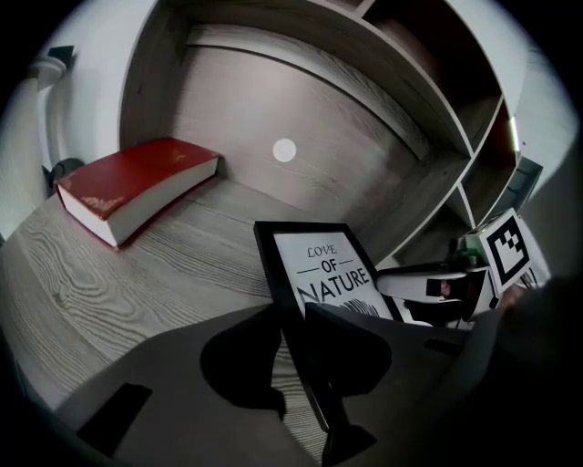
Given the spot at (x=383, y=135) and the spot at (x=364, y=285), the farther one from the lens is the spot at (x=383, y=135).
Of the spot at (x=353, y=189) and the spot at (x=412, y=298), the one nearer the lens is the spot at (x=412, y=298).
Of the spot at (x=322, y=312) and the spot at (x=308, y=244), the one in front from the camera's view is the spot at (x=322, y=312).
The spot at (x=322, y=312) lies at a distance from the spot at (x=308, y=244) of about 7.7 centimeters.
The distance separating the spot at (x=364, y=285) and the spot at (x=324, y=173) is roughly 26.1 centimeters.
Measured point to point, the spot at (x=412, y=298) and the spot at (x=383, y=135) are 32.8 centimeters apart.
